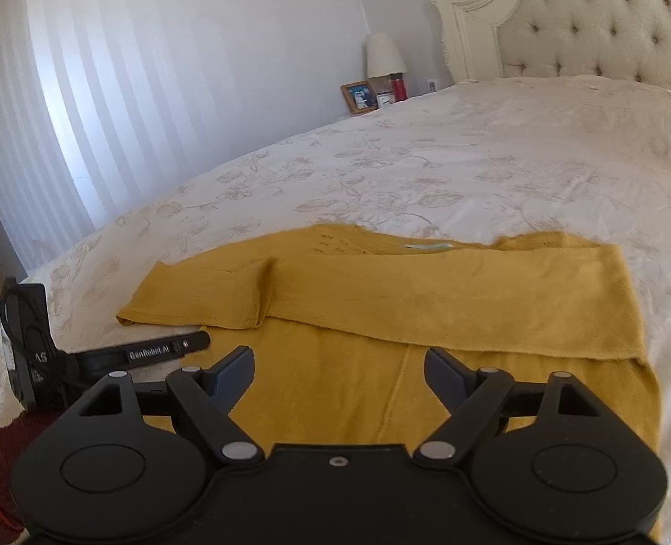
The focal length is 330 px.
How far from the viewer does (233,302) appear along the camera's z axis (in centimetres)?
35.0

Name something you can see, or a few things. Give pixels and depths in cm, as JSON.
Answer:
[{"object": "mustard-yellow sweater", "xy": [382, 340], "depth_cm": 26.8}, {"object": "red bottle", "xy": [398, 86], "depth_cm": 133.3}, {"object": "pale striped wall", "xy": [157, 93], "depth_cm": 115.7}, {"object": "lamp", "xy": [384, 57], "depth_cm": 142.6}]

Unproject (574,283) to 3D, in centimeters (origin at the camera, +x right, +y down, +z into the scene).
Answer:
(21.6, 0.9, 24.8)

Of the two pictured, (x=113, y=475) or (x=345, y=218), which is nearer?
(x=113, y=475)

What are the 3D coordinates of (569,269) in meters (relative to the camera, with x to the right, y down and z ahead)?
(0.221, -0.004, 0.262)

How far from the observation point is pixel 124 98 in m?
1.082

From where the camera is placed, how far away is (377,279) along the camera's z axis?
12.98 inches

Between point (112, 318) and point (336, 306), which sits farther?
point (112, 318)

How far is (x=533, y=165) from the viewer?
18.96 inches

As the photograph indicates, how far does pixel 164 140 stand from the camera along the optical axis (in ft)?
4.124

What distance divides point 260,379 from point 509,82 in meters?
1.172

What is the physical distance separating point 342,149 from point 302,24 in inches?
47.37

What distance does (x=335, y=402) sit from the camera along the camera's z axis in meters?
0.229

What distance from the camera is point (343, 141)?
778 mm

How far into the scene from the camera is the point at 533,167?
18.71 inches

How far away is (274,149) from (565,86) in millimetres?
901

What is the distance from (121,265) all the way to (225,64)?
3.974ft

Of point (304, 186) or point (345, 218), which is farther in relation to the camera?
point (304, 186)
